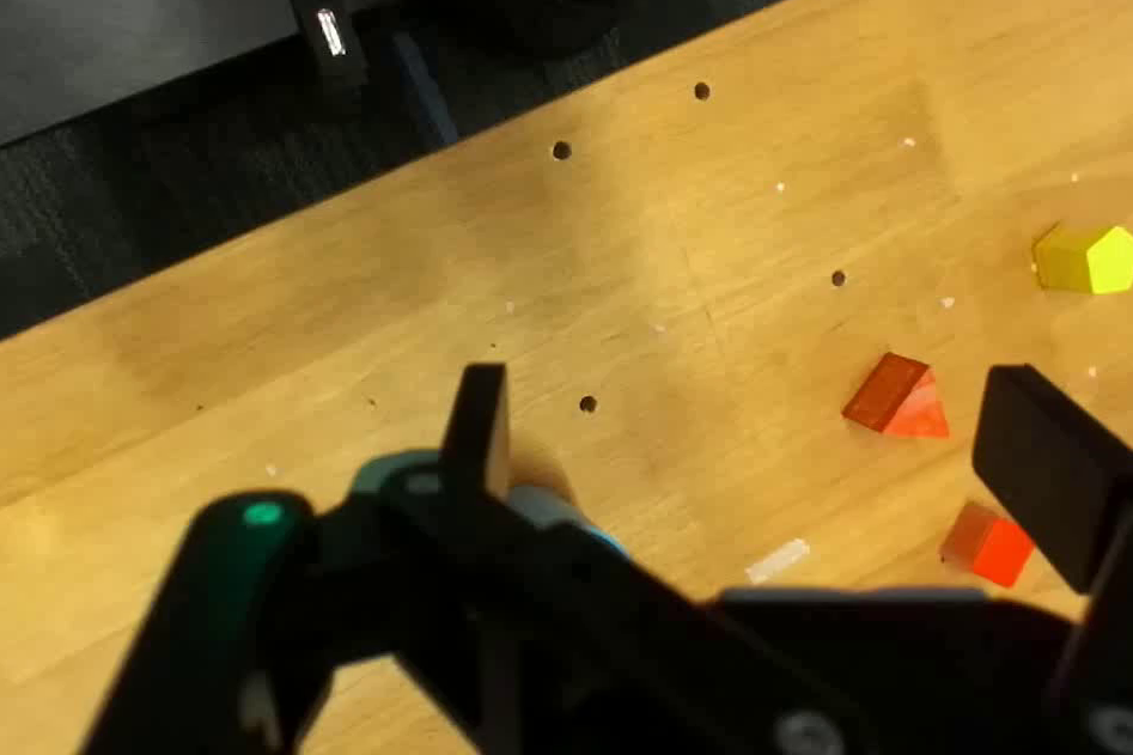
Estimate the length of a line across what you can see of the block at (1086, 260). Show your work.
Actual span ≈ 3.7 cm
Opposite edges: (1086, 292), (1088, 228)
Span in pixels = sqrt((1088 - 1086)^2 + (292 - 228)^2) = 64 px
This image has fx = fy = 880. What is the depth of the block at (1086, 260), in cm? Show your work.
Distance = focal length * actual span / span in pixels = 880 * 3.7 / 64 = 50.9 cm
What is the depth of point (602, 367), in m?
0.469
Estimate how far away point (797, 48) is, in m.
0.469
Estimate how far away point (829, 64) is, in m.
0.476
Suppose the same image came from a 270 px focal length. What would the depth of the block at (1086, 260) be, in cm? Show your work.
Distance = focal length * actual span / span in pixels = 270 * 3.7 / 64 = 15.6 cm
